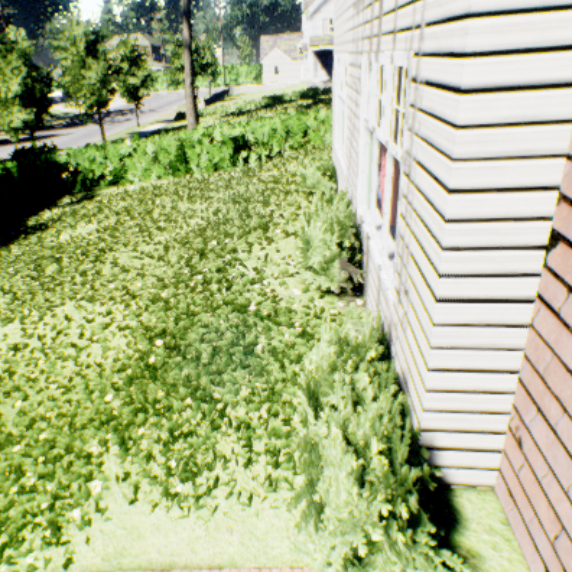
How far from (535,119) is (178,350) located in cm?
389

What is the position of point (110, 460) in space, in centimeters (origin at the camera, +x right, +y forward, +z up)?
(-170, 435, -167)

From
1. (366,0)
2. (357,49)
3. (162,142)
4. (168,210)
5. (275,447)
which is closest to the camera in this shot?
(275,447)

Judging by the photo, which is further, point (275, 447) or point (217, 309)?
point (217, 309)

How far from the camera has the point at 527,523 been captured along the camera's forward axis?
9.96 feet

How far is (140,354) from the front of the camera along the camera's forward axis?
5612 millimetres

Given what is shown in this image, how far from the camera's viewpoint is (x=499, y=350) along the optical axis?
303 centimetres

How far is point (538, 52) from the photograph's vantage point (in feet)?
7.47

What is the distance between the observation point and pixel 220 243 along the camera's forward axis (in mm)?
7712

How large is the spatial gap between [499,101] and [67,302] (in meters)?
7.33

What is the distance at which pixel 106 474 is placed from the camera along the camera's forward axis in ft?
13.3

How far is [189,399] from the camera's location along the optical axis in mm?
4613

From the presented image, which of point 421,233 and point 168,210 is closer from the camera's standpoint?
point 421,233

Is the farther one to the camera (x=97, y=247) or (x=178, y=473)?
(x=97, y=247)

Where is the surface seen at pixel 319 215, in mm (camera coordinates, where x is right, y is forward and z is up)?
(448, 6608, 1002)

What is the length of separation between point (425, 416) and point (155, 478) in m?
2.38

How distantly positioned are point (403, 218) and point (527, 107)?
1403 mm

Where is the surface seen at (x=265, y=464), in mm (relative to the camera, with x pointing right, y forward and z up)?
(-185, 3714, -1402)

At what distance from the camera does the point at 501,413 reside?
3.25 metres

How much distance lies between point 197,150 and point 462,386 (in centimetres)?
1407

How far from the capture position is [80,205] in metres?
14.2

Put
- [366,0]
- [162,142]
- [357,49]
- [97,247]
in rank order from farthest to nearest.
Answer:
[162,142]
[97,247]
[357,49]
[366,0]

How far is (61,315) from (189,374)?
3814 mm
